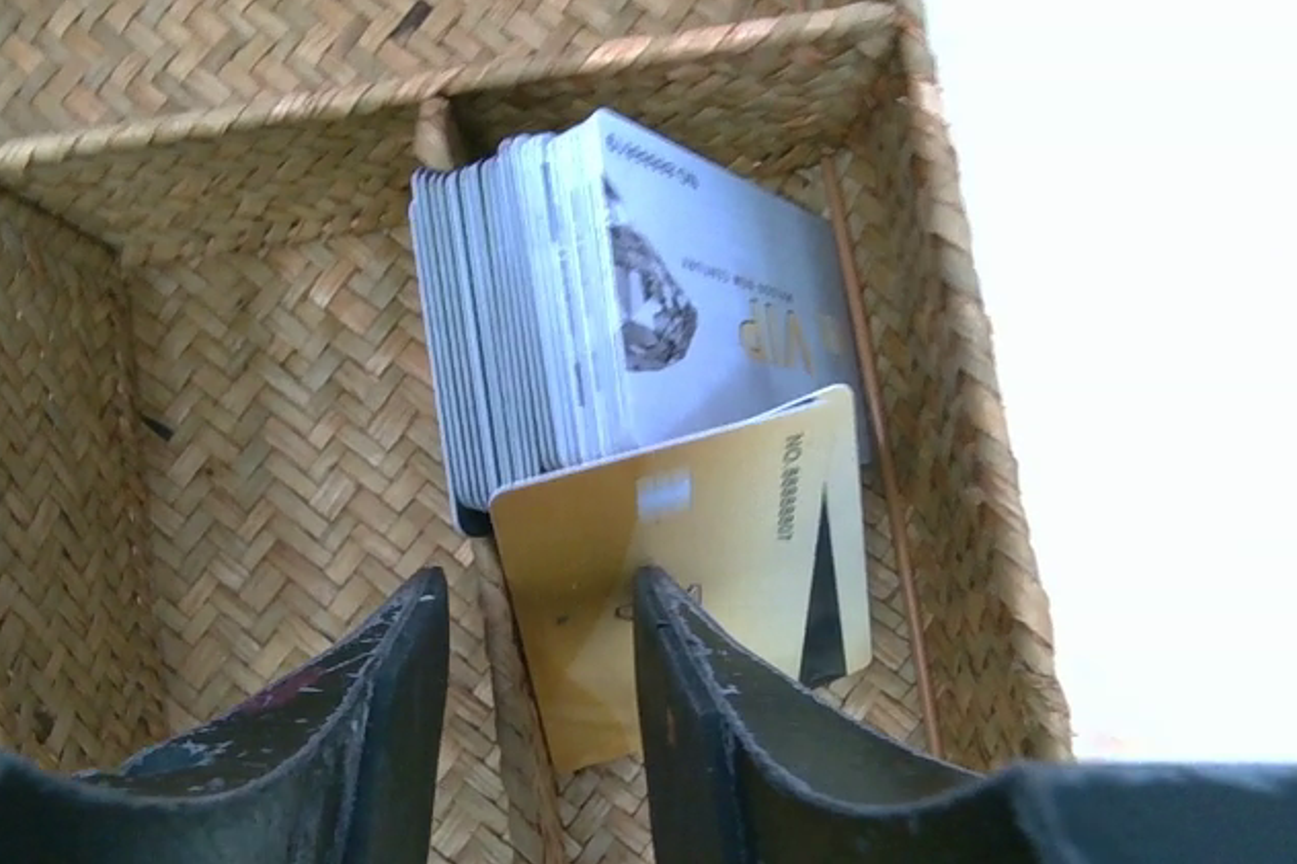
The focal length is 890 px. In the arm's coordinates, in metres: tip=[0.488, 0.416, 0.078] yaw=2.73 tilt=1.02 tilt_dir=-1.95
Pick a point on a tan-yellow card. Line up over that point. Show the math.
Tan-yellow card: pixel (700, 507)
Spot straight below the gripper: (541, 585)
Gap right in the image ~ 0.025 m
Gap up in the image ~ 0.012 m
Image right, in the arm's axes = (cos(yaw), sin(yaw)) = (cos(2.73), sin(2.73)) = (-0.916, 0.400)
Image up, in the arm's axes = (-sin(yaw), cos(yaw)) = (-0.400, -0.916)
Move = gap right * image right + gap up * image up = 0.025 * (-0.916, 0.400) + 0.012 * (-0.400, -0.916) = (-0.028, -0.001) m
Target = tip + move = (0.488, 0.416) + (-0.028, -0.001) = (0.460, 0.415) m
Length of the move = sqrt((-0.028)**2 + (-0.001)**2) = 0.028 m
Lined up before the move (within 0.02 m)? 0.028 >= 0.02, so no
